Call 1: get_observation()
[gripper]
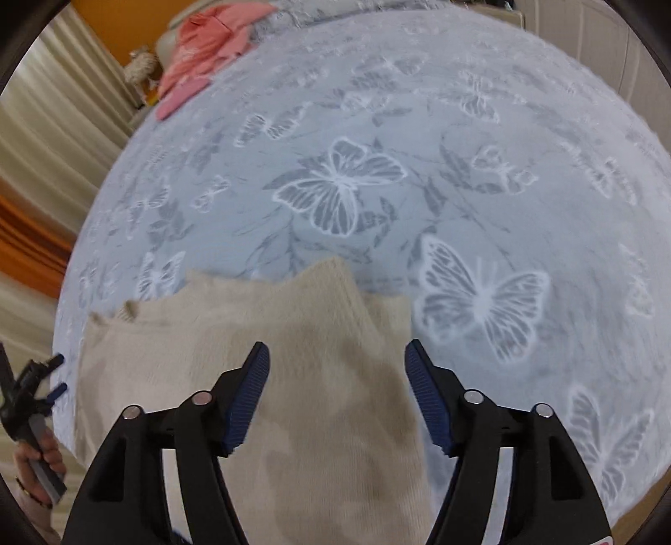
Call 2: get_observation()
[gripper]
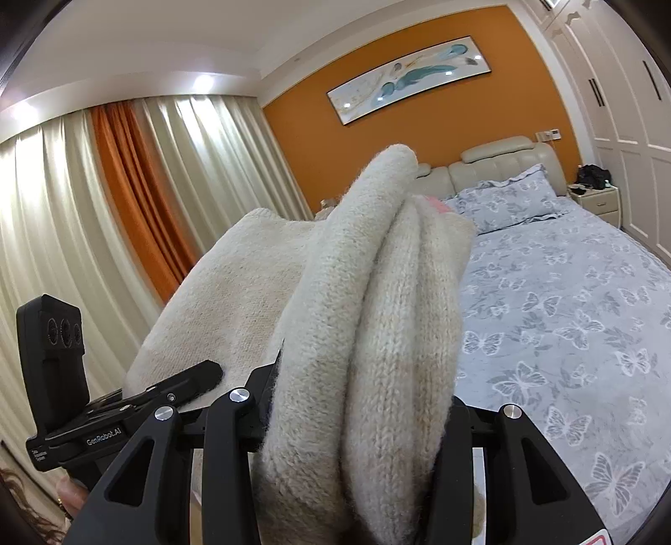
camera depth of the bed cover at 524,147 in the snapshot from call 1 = 0.21 m
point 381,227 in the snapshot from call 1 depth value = 0.22 m
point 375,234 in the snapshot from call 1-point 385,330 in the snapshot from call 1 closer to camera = point 385,330 in the snapshot from call 1
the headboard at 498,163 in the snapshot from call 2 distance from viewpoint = 1.47 m
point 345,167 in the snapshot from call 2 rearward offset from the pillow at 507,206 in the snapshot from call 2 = 0.99 m
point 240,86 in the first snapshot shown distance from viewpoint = 0.50 m
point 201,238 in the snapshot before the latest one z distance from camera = 0.28 m
